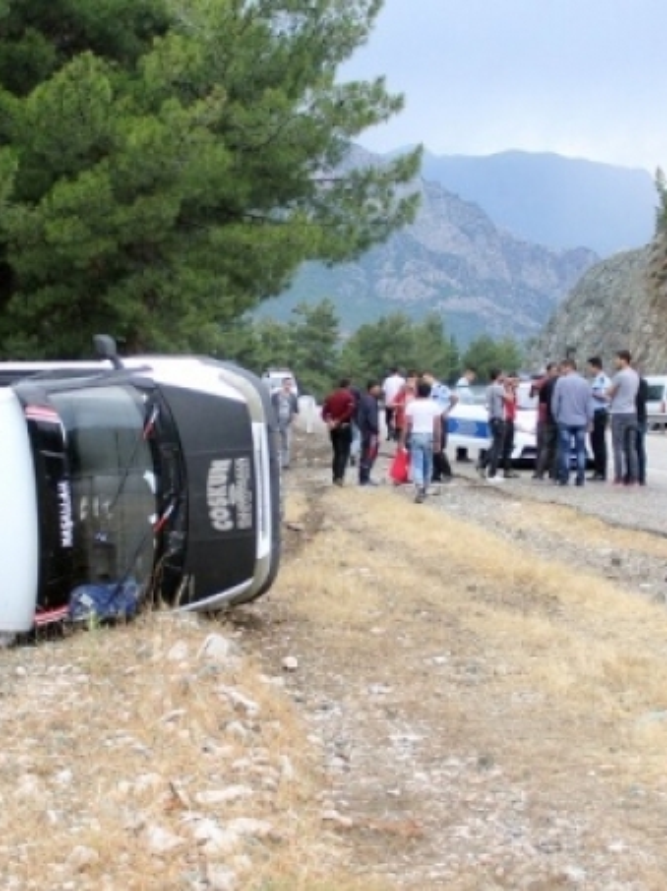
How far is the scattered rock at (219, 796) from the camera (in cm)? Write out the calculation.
Edge pixels: (195, 801), (251, 789)
Physical size ≈ 24.0 cm
Size in pixels = √((251 − 195)² + (801 − 789)²) = 57 px
Focal length ≈ 1490 px
Distance = focal length × physical size / size in pixels = 1490 × 24.0 / 57 = 627.4 cm
